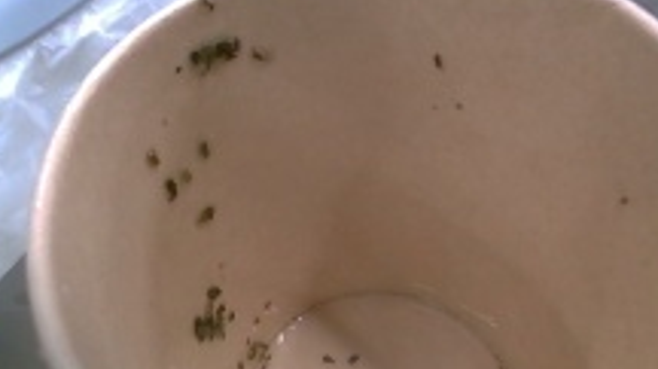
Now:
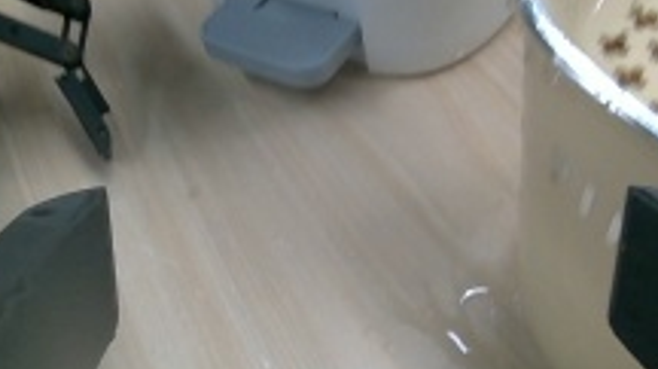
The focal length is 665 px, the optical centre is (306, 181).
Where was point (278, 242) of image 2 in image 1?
out of view
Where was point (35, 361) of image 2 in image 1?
on the gripper
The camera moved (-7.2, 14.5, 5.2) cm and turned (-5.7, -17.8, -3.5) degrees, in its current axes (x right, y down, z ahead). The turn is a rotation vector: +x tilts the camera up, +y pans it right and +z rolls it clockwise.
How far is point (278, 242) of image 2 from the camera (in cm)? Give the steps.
In image 1: out of view, so can't triangulate
Estimated depth ≈ 26.4 cm
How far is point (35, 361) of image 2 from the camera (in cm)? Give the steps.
In image 1: it moves with the camera, so can't triangulate
Estimated depth ≈ 6.5 cm
